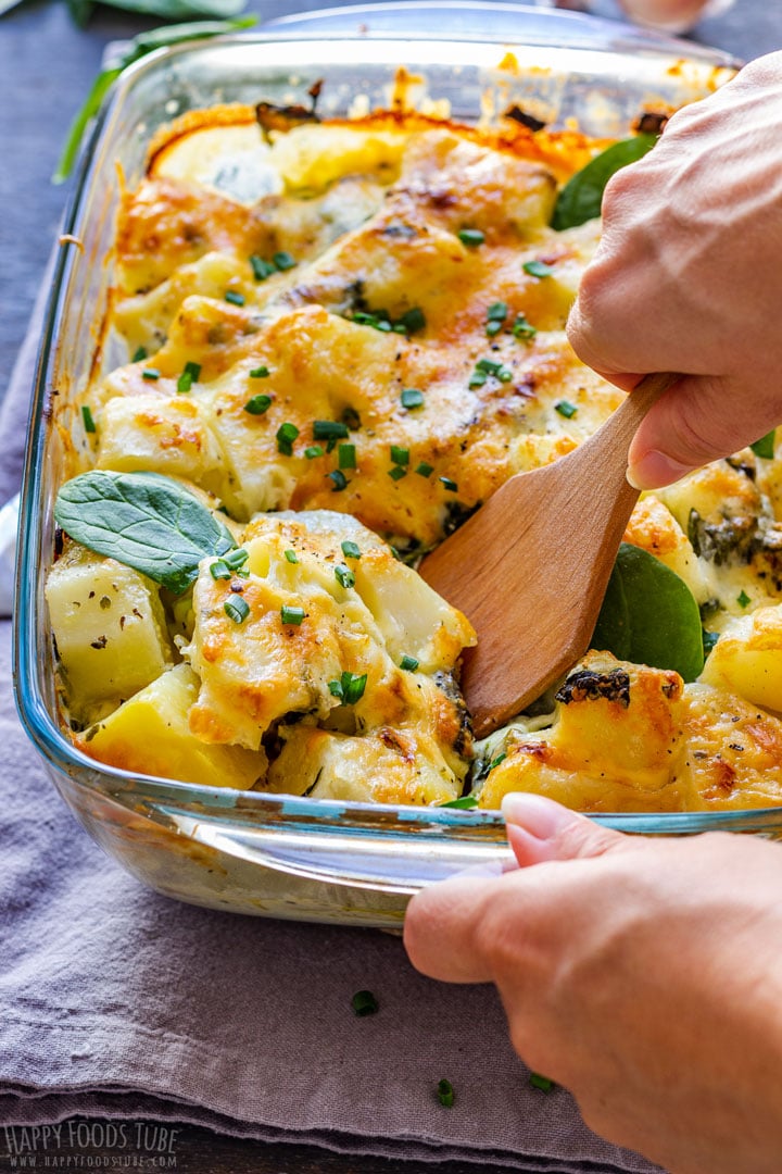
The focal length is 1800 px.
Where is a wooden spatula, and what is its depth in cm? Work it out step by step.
Location: (540, 565)
Edge pixels: (476, 734), (652, 375)
Apparent size = √((652 - 476)² + (734 - 375)²) = 400 px
Physical size ≈ 9.7 cm
Distance = focal length · physical size / apparent size = 1800 · 9.7 / 400 = 43.6 cm
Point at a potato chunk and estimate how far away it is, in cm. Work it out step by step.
Location: (104, 629)
Edge pixels: (90, 552), (116, 704)
Apparent size = √((116 - 90)² + (704 - 552)²) = 154 px
Physical size ≈ 3.6 cm
Distance = focal length · physical size / apparent size = 1800 · 3.6 / 154 = 42.1 cm
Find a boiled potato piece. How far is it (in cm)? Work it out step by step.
Location: (167, 737)
Edge pixels: (106, 719), (264, 771)
Apparent size = √((264 - 106)² + (771 - 719)²) = 166 px
Physical size ≈ 3.7 cm
Distance = focal length · physical size / apparent size = 1800 · 3.7 / 166 = 40.1 cm
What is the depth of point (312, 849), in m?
0.381
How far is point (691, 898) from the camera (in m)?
0.317
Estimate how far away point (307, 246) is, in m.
0.528
